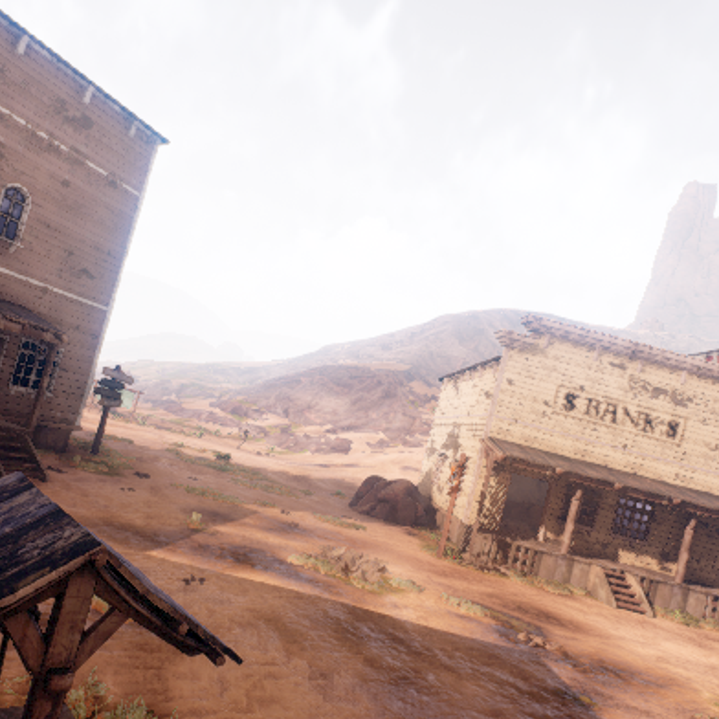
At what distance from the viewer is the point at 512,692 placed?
8.52 metres

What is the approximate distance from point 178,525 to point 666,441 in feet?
58.3

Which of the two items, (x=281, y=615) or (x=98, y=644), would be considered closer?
(x=98, y=644)

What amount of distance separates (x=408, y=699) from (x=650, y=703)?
503 centimetres

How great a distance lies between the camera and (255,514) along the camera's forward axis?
57.5 feet

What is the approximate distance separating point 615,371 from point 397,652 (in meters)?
16.3

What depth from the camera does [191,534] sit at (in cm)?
1274

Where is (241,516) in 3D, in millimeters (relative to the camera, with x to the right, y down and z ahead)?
(-3438, 4582, 16576)

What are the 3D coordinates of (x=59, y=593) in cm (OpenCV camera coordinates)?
(-132, 103, 248)

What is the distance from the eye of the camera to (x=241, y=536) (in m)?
13.8

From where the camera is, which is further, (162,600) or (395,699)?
(395,699)

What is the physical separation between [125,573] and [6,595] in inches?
18.8

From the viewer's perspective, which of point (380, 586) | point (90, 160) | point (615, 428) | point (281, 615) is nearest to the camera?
point (281, 615)

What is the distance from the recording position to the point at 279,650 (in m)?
7.68

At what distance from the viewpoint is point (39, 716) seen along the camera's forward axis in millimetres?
2440

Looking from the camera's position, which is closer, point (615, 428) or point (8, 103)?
point (8, 103)

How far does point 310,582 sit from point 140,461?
494 inches

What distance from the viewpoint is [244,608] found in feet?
29.0

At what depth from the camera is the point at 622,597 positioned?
706 inches

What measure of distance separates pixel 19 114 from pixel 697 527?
2574 centimetres

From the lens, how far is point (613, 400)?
21933 millimetres

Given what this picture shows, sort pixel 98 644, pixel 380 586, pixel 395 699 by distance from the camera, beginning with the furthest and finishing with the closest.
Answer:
1. pixel 380 586
2. pixel 395 699
3. pixel 98 644

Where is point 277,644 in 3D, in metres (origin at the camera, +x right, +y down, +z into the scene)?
(-1.14, 3.96, 7.83)
